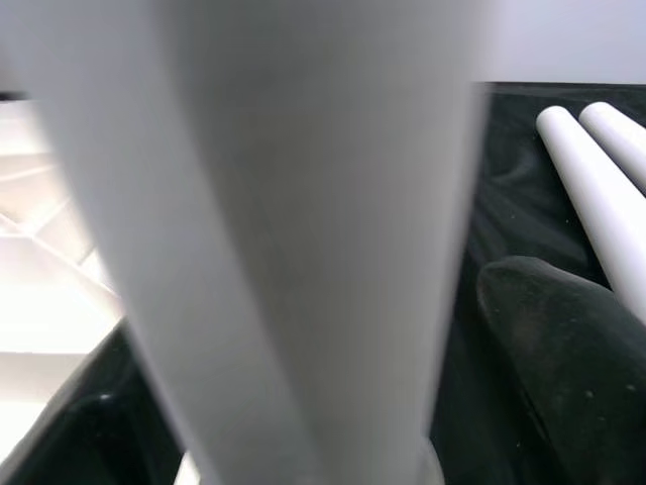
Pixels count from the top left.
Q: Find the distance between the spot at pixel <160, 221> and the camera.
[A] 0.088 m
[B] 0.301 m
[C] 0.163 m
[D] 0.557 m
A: A
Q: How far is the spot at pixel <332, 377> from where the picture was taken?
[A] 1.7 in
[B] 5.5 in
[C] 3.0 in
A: C
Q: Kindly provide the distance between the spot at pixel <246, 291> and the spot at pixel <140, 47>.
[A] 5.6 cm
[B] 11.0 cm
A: A
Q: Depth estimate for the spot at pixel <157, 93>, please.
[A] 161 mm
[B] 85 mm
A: B
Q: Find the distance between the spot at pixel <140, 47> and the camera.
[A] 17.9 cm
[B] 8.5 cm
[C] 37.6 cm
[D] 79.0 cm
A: B
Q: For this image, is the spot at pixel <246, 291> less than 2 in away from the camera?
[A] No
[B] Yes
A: A
